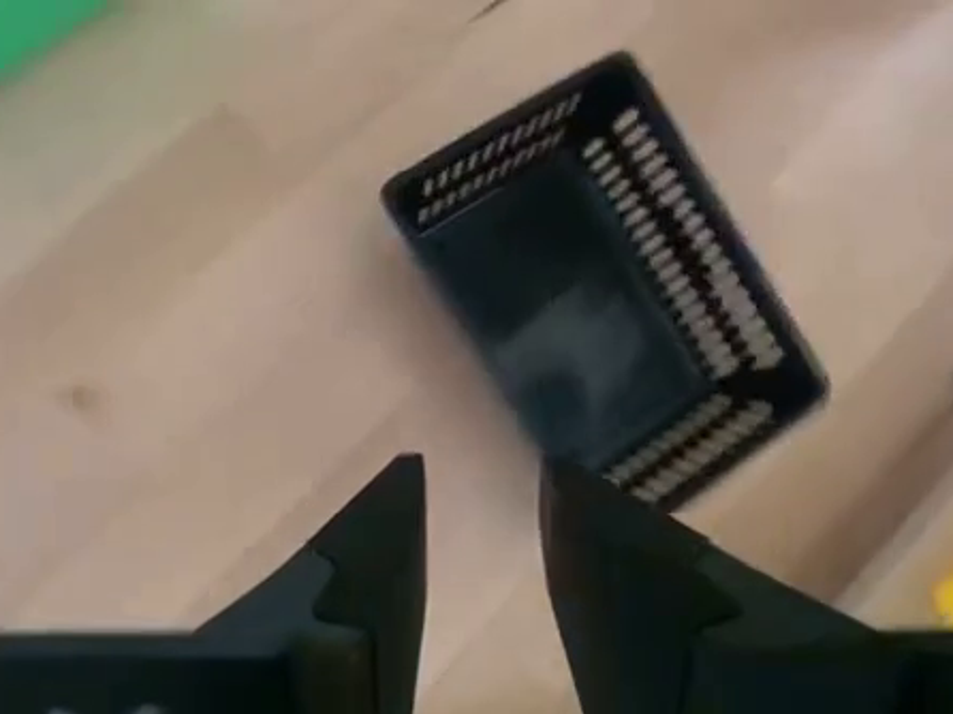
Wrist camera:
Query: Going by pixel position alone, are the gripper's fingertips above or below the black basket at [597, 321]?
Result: Below.
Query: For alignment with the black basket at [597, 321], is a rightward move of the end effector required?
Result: Yes.
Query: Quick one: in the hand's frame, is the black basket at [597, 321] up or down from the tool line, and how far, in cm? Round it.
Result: 3 centimeters down.
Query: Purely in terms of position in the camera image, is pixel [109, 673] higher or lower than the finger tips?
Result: Lower.
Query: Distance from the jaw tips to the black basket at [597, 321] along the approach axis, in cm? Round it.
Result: About 21 centimeters.
